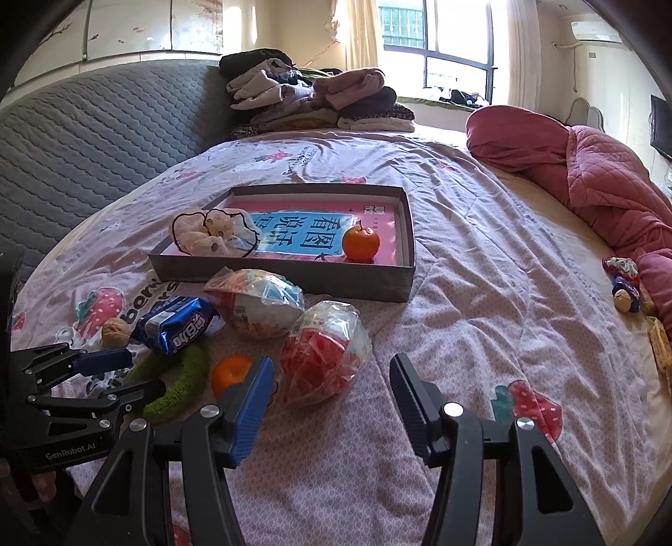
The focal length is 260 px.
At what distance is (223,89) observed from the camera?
3.371 ft

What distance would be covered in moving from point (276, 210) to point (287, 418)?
32.3 centimetres

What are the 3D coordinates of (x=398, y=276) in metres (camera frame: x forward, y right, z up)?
(0.212, 0.055, 0.015)

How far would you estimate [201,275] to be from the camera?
252mm

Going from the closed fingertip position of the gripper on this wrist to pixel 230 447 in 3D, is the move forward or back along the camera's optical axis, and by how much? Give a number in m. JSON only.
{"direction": "back", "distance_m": 0.066}

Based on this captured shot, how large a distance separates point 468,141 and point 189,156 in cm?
115.8

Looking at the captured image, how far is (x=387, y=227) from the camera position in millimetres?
322

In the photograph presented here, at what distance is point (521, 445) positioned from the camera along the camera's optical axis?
0.05 metres

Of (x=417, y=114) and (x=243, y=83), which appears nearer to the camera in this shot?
(x=243, y=83)

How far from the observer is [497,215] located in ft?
1.20

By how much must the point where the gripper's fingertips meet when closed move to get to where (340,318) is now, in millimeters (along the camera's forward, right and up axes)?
(23, 3, 22)

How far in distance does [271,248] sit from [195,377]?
180 mm

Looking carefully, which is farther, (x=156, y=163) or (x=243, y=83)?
(x=243, y=83)

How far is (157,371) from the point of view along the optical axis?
16.7cm

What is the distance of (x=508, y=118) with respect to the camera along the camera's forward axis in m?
0.54

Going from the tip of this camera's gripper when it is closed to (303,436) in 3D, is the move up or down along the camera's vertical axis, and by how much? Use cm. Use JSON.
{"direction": "down", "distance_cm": 5.2}

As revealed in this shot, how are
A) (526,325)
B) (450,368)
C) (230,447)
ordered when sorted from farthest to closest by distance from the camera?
1. (526,325)
2. (450,368)
3. (230,447)

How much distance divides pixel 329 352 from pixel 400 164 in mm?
562

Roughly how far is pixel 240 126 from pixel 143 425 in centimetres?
154.8

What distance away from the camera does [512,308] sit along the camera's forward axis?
0.671 ft

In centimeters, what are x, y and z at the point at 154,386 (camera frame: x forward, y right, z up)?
(14.2, -12.7, -6.5)

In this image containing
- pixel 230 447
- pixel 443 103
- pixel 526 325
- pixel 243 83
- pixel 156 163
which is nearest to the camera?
pixel 230 447

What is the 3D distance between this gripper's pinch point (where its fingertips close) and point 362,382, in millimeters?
49

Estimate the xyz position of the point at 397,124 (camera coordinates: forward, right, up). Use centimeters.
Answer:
(104.1, 31.2, 82.9)

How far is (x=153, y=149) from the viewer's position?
717 millimetres

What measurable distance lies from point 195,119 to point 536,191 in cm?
140.4

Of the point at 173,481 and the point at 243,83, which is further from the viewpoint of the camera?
the point at 243,83
